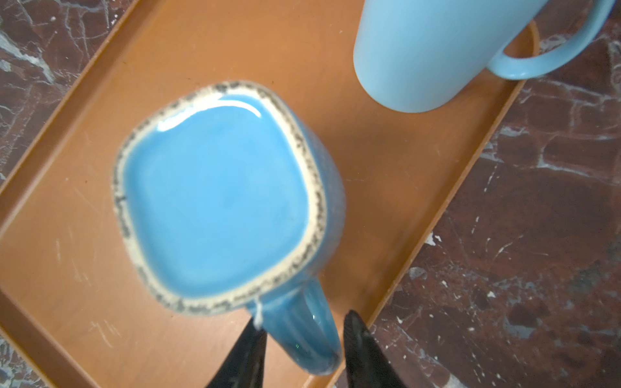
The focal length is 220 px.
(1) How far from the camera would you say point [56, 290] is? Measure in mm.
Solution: Around 166 mm
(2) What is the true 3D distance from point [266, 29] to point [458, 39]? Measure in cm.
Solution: Around 13.6 cm
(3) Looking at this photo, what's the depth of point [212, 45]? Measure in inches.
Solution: Around 6.8 in
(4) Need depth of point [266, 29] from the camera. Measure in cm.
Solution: Around 17.1 cm
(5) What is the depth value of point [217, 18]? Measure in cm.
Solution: Around 17.6 cm
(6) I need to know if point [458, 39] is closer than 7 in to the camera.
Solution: Yes
